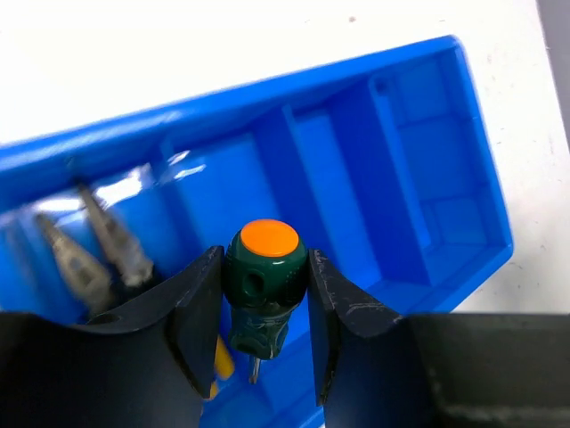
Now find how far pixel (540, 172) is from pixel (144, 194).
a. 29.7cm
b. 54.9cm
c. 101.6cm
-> b. 54.9cm
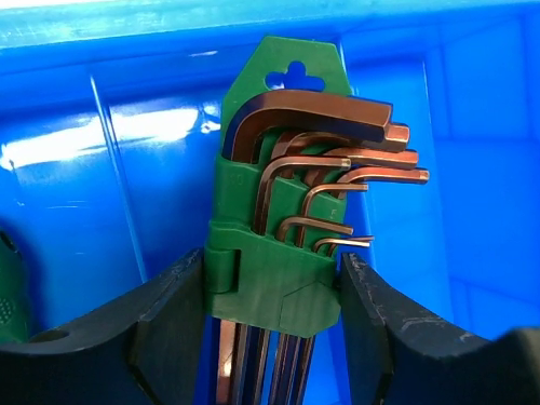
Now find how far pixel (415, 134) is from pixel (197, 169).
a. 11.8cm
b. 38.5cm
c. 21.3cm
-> a. 11.8cm
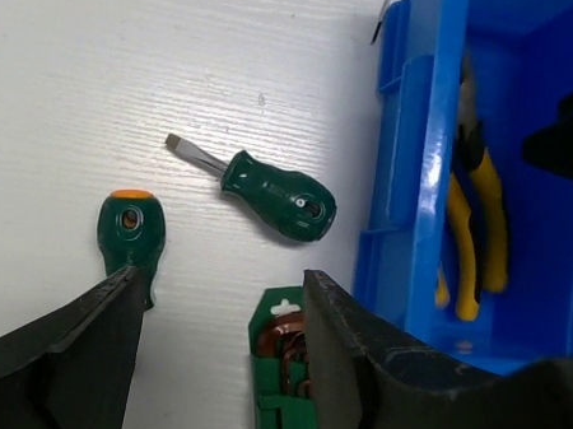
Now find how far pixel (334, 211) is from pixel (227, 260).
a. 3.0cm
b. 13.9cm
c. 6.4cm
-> c. 6.4cm
